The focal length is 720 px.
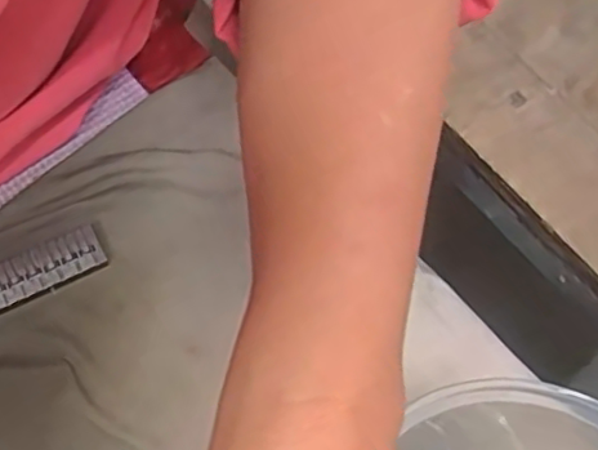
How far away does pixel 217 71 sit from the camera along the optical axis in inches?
13.93

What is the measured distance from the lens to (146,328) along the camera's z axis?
0.300 m

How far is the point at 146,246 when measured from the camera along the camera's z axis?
31.0 centimetres

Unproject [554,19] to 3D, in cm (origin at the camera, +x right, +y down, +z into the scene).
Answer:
(12.0, -9.9, 36.2)

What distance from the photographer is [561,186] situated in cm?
33.3

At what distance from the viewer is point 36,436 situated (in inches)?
10.90

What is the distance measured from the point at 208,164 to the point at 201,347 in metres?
0.085

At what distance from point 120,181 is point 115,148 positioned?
0.017 meters

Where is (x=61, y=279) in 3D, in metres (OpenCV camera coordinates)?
(-0.101, 0.023, 0.291)

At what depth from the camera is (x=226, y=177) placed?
330 mm

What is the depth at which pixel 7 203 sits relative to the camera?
11.88 inches

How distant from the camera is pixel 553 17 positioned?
363 mm

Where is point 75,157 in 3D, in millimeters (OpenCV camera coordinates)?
(-103, -31, 317)

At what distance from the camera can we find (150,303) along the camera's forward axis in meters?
0.303

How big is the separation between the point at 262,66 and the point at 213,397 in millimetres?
146

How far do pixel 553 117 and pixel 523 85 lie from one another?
2.0 centimetres

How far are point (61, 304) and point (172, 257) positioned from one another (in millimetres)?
52
